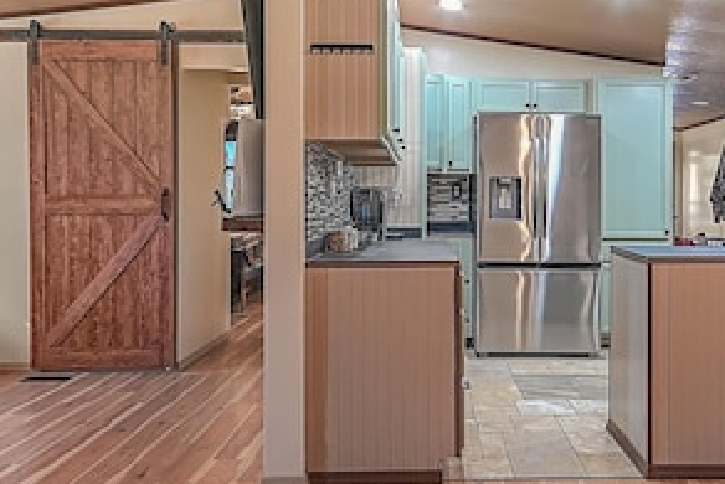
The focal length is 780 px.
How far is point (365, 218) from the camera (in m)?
4.898
